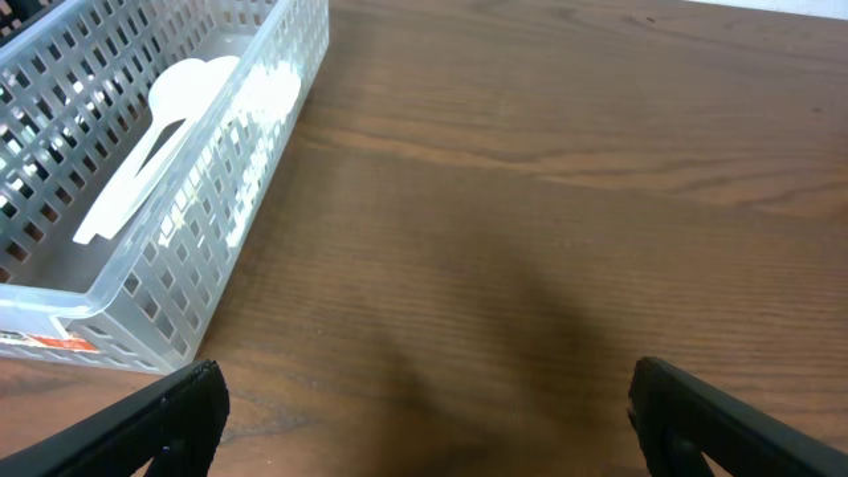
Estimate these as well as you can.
Should you shift left or right to be lined up with the basket at 252,158?
Left.
Along the gripper's pointing direction, would the basket at 252,158 lie beyond a 22 centimeters advance?
No.
